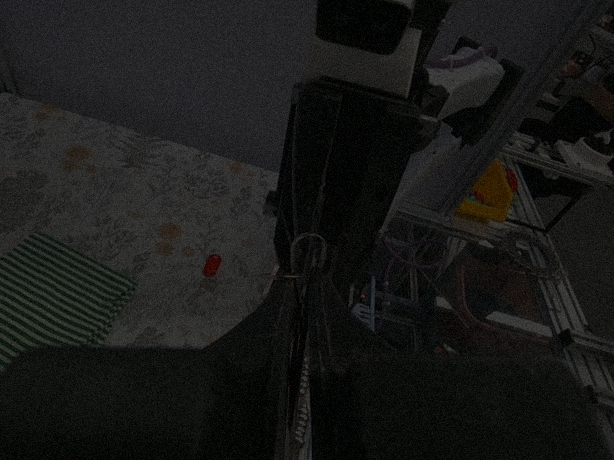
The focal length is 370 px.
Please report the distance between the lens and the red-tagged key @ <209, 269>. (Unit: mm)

611

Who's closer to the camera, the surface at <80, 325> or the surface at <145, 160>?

surface at <80, 325>

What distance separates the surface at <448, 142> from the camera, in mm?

525

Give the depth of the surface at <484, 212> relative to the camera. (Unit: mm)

894

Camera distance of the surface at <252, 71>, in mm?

738

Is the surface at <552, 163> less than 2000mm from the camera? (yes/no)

yes

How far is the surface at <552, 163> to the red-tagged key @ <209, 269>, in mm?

1188

